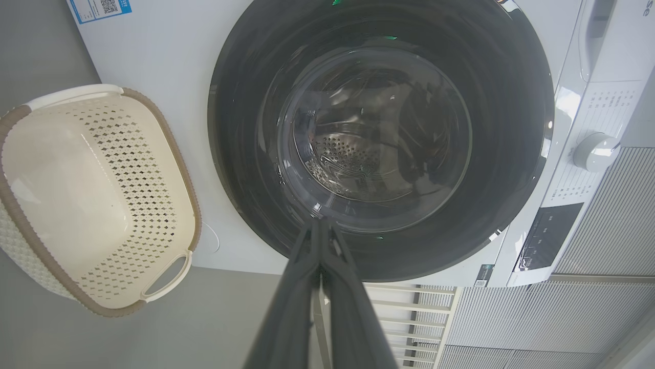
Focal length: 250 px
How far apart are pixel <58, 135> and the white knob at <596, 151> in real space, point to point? 73.5 cm
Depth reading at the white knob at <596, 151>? 31.0 cm
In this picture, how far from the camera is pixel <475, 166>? 33.9 cm
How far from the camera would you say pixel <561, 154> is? 33.0 cm
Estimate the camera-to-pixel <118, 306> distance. 32.1 cm
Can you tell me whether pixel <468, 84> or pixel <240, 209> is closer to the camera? pixel <468, 84>
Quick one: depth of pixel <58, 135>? 33.9 cm
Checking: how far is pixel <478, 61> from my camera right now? 27.9 cm
